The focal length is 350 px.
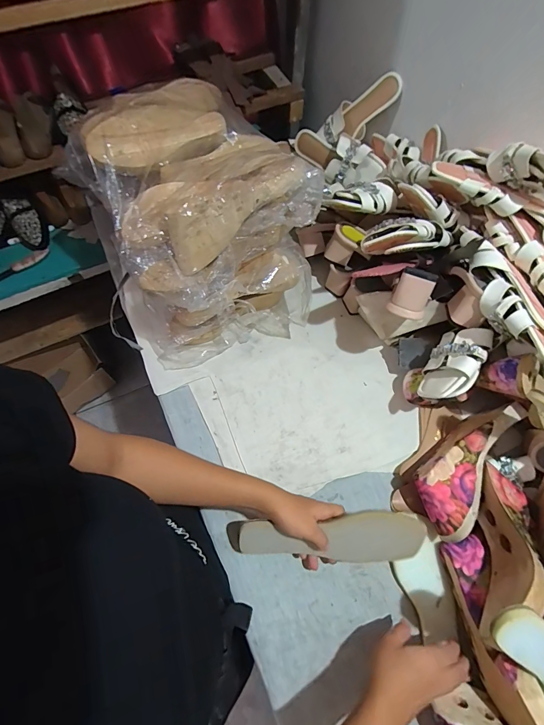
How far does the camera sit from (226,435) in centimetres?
58.9

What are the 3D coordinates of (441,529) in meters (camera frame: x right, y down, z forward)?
(0.234, 0.231, 0.487)

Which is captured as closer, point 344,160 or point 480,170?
point 480,170

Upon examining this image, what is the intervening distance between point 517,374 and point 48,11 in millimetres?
999

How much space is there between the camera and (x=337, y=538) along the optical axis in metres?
0.470

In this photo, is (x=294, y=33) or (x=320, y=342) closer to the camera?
(x=320, y=342)

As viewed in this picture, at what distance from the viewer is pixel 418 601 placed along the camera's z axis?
0.490m

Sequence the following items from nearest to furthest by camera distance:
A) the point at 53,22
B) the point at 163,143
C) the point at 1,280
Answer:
the point at 163,143 → the point at 53,22 → the point at 1,280

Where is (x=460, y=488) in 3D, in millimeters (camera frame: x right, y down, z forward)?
(265, 177, 496)

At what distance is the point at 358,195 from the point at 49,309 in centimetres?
118.8

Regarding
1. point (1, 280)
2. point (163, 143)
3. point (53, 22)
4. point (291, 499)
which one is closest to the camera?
point (291, 499)

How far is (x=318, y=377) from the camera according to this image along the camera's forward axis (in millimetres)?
637

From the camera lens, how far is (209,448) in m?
0.575

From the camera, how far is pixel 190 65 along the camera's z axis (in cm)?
95.1

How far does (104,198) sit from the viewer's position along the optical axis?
0.610 metres

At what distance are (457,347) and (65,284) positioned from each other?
0.954 meters

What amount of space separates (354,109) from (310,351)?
58.0 cm

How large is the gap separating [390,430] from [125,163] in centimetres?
59.0

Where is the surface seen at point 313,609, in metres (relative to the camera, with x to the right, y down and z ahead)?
(0.058, 0.343, 0.489)

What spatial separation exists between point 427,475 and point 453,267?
1.086 ft

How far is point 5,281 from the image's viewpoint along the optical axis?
0.909m

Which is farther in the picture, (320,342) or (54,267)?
(54,267)

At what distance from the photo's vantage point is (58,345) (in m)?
1.418
